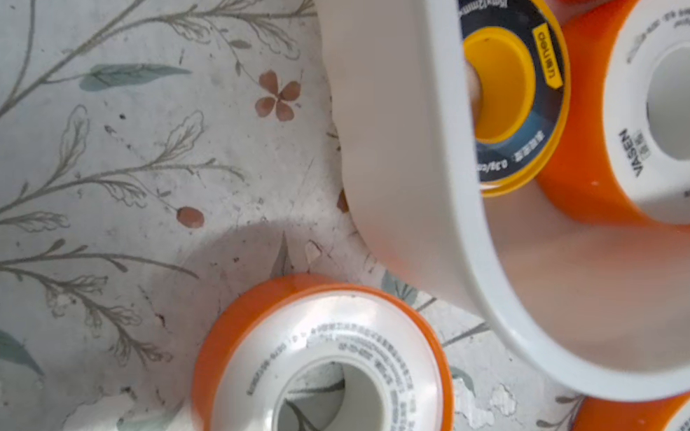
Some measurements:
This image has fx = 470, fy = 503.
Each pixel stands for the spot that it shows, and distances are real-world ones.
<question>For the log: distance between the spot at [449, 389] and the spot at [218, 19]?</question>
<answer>approximately 12.0 cm</answer>
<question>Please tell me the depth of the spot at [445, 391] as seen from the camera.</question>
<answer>approximately 14.2 cm</answer>
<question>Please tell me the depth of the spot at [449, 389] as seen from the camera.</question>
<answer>approximately 14.3 cm</answer>
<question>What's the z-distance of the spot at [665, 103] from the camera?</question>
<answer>approximately 18.0 cm</answer>
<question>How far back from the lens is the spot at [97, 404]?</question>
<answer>approximately 11.7 cm</answer>
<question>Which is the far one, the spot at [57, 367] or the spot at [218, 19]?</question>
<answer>the spot at [218, 19]</answer>
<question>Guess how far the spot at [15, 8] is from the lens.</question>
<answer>approximately 11.1 cm</answer>
